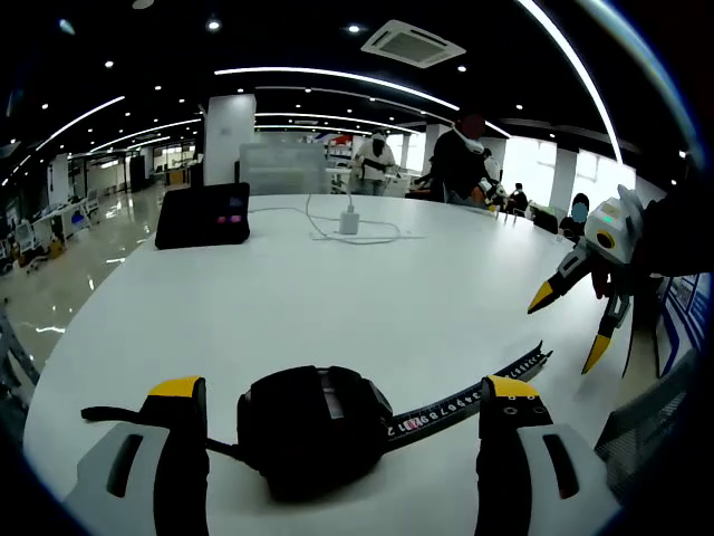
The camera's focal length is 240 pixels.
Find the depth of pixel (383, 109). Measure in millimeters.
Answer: Roughly 4971 millimeters from the viewpoint.
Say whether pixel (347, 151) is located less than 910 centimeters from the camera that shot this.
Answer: Yes.
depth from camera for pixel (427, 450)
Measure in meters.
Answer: I'd say 0.136 meters.
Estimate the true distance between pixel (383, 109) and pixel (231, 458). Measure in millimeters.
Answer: Close to 6520 millimeters.
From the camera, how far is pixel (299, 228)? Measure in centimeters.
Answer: Roughly 57.8 centimeters from the viewpoint.
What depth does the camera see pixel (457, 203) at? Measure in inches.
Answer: Pixel (457, 203) sits about 52.6 inches away.
